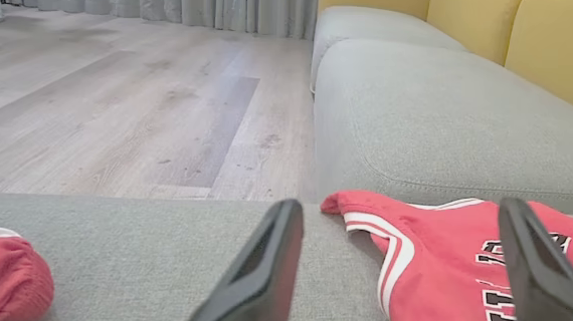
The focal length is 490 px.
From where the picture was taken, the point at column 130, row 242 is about 36.0 cm away.
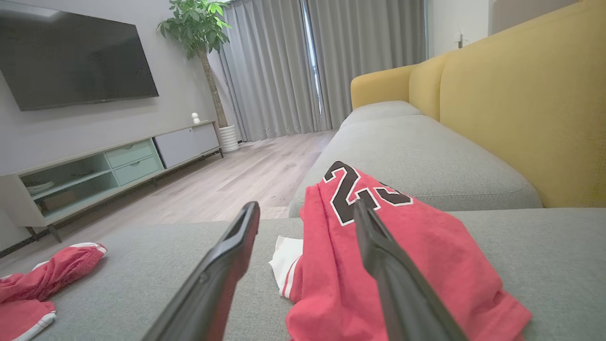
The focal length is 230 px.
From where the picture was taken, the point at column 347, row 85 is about 330.4 cm away.
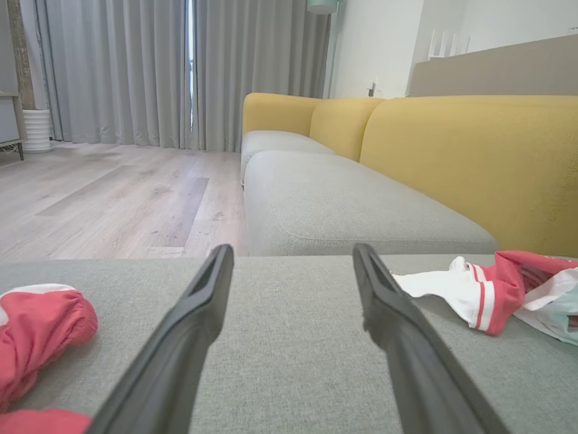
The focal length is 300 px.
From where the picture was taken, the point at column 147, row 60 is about 314.3 cm away.
